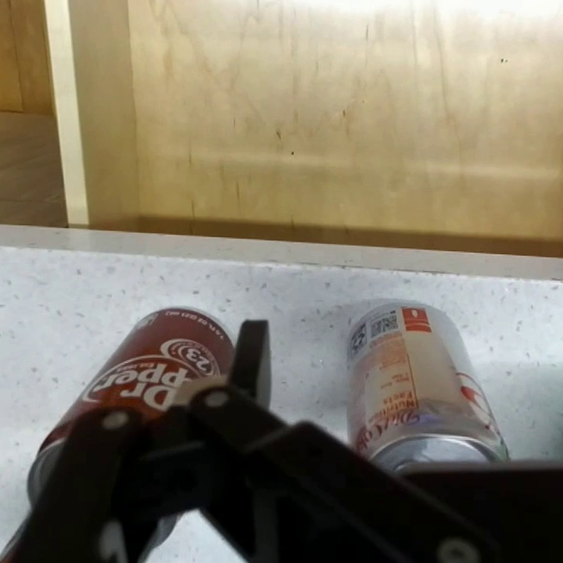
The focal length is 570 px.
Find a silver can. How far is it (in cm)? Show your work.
Pixel: (417, 384)
Opposite edges: (347, 389), (477, 377)
Size in the image = √((477 − 347)² + (389 − 377)²) = 131 px
True size ≈ 5.3 cm
Distance = focal length × true size / size in the image = 570 × 5.3 / 131 = 23.1 cm
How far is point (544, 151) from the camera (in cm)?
40.2
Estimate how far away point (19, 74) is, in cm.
107.8
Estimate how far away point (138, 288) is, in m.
0.283
